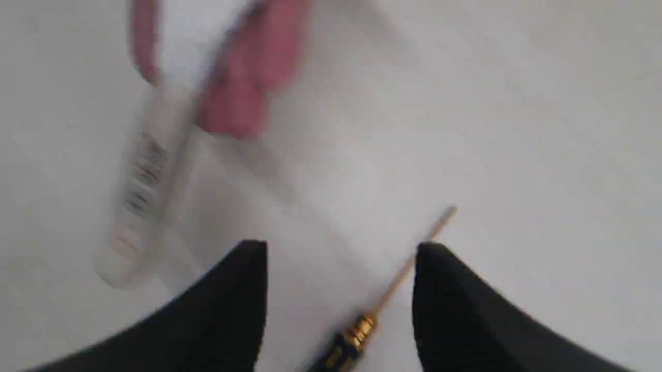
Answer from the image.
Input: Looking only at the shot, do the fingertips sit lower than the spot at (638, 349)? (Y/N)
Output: N
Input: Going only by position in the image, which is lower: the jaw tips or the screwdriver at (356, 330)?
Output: the screwdriver at (356, 330)
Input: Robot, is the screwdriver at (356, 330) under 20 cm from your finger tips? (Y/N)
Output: Y
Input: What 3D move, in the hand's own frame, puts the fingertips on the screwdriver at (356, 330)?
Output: right: 1.1 cm / down: 11.2 cm / forward: 11.2 cm
